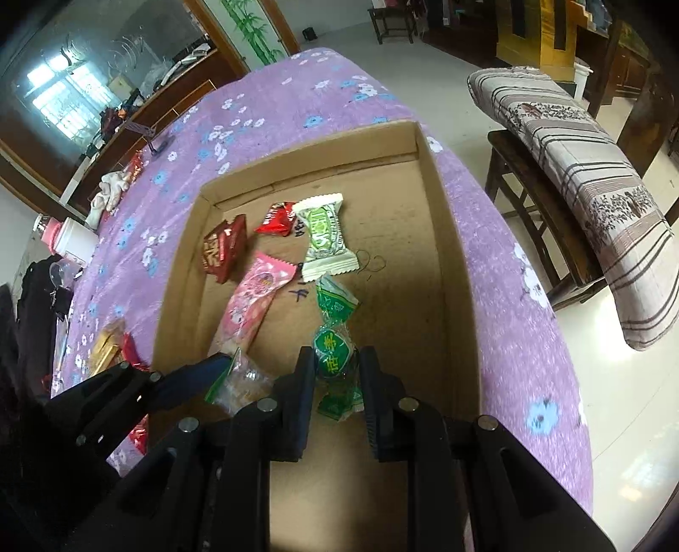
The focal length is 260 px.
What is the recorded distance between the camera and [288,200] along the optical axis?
0.680ft

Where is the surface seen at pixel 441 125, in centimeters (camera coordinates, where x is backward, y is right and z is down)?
(-113.6, 56.2, -86.4)

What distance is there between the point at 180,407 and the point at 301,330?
0.395 feet

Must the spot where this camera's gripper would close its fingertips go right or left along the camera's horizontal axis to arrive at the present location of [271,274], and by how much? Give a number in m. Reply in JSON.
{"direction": "left", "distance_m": 0.044}

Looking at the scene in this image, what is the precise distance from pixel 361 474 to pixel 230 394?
8.5cm

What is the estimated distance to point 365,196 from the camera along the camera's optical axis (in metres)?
0.181

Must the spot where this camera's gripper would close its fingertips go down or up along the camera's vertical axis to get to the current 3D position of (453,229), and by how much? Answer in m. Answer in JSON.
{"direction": "up", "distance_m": 0.063}

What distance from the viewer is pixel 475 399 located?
0.085 m

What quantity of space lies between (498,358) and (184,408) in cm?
22.0

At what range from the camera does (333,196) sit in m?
0.164

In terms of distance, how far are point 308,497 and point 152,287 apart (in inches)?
10.56

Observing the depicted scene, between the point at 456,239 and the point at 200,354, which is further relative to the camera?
the point at 200,354

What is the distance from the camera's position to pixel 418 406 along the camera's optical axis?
3.03 inches

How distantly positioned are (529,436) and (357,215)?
177 mm

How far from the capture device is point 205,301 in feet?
0.673

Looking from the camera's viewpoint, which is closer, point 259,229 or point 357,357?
point 357,357

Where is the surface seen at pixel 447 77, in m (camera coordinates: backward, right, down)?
(-1.333, 0.813, -1.535)

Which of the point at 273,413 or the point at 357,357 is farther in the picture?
the point at 357,357

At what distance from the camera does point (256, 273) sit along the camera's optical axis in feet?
0.554

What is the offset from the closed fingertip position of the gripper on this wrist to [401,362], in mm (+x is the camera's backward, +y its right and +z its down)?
(-3, 33, 5)

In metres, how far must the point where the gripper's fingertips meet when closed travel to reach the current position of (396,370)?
0.032

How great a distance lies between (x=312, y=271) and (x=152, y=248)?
0.257m

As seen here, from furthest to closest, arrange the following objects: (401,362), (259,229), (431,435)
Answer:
(259,229), (401,362), (431,435)

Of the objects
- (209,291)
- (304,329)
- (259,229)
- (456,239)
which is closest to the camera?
(456,239)

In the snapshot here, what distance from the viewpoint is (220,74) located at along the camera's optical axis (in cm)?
75.6

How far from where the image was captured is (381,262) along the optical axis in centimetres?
15.7

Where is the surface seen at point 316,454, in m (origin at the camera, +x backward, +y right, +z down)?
(-0.127, -0.012, 0.097)
